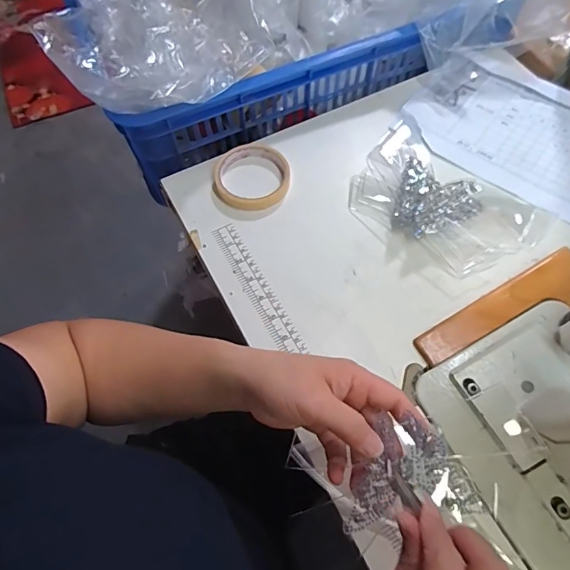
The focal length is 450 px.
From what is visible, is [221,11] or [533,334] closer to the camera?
[533,334]

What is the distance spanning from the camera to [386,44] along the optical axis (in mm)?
574

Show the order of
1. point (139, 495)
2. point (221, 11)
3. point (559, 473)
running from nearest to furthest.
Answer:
1. point (139, 495)
2. point (559, 473)
3. point (221, 11)

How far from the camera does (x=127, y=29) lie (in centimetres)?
55.8

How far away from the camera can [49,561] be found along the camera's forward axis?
208 mm

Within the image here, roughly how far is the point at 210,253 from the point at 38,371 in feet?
0.74

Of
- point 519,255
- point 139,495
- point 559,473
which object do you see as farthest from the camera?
point 519,255

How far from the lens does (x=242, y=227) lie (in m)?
0.51

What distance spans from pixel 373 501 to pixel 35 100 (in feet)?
6.04

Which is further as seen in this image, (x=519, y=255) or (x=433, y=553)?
(x=519, y=255)

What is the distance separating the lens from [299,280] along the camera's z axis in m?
0.48

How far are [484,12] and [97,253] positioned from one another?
4.190 ft

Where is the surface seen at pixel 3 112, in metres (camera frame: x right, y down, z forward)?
(-1.031, -0.631, 1.634)

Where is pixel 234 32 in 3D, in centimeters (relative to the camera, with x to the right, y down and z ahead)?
(-6.3, -31.5, 55.7)

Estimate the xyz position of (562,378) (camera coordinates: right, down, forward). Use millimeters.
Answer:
(251, 85, 404)

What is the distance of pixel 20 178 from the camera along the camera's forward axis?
1523mm

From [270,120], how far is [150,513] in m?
0.51

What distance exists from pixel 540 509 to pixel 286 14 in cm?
61.9

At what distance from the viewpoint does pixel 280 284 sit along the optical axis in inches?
18.82

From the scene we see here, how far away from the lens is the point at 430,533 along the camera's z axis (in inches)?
10.11

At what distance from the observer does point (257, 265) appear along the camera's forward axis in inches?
19.28

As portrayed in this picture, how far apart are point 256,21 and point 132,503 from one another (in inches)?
21.02

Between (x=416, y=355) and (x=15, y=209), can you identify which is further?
(x=15, y=209)
